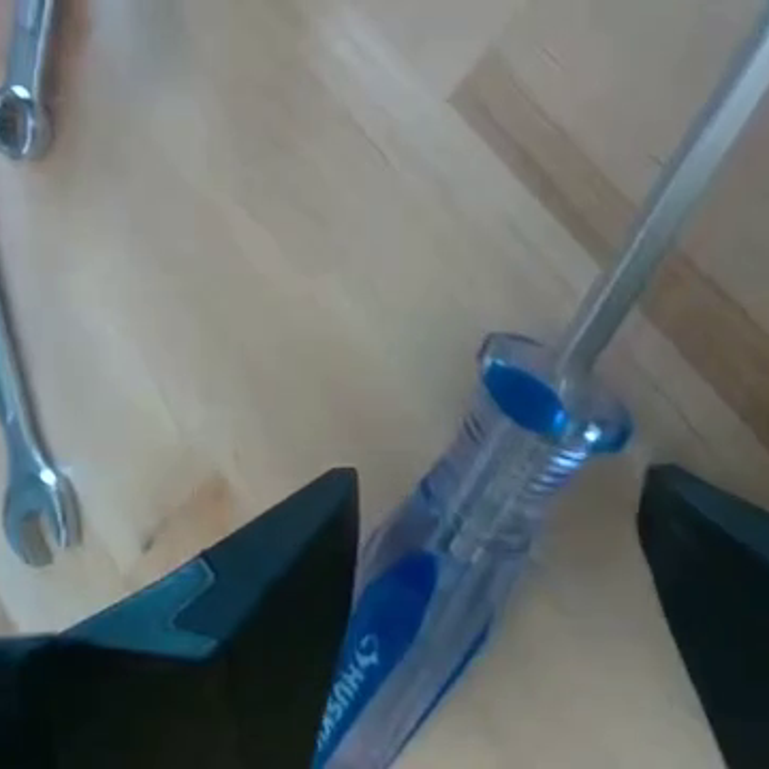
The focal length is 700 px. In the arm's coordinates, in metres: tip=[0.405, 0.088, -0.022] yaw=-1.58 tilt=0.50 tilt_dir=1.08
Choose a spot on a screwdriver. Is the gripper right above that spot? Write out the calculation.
Screwdriver: pixel (441, 556)
Going straight down, the gripper lands at: (532, 497)
Offset right in the picture ≈ -0.006 m
Offset up in the picture ≈ -0.003 m
Picture right, in the arm's axes = (cos(yaw), sin(yaw)) = (cos(-1.58), sin(-1.58)) = (-0.009, -1.000)
Picture up, in the arm's axes = (-sin(yaw), cos(yaw)) = (1.000, -0.009)
Move = offset right * picture right + offset up * picture up = -0.006 * (-0.009, -1.000) + (-0.003) * (1.000, -0.009) = (-0.003, 0.006) m
Target = tip + move = (0.405, 0.088) + (-0.003, 0.006) = (0.402, 0.094) m
Distance to move = sqrt((-0.003)^2 + 0.006^2) = 0.007 m
Lined up (within 0.02 m)? 0.007 < 0.02, so yes
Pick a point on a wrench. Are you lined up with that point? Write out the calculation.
Wrench: pixel (37, 503)
Going straight down, the gripper lands at: (532, 497)
Offset right in the picture ≈ -0.100 m
Offset up in the picture ≈ -0.011 m
Picture right, in the arm's axes = (cos(yaw), sin(yaw)) = (cos(-1.58), sin(-1.58)) = (-0.009, -1.000)
Picture up, in the arm's axes = (-sin(yaw), cos(yaw)) = (1.000, -0.009)
Move = offset right * picture right + offset up * picture up = -0.100 * (-0.009, -1.000) + (-0.011) * (1.000, -0.009) = (-0.010, 0.100) m
Target = tip + move = (0.405, 0.088) + (-0.010, 0.100) = (0.395, 0.188) m
Distance to move = sqrt((-0.010)^2 + 0.100^2) = 0.100 m
Lined up (within 0.02 m)? 0.100 >= 0.02, so no
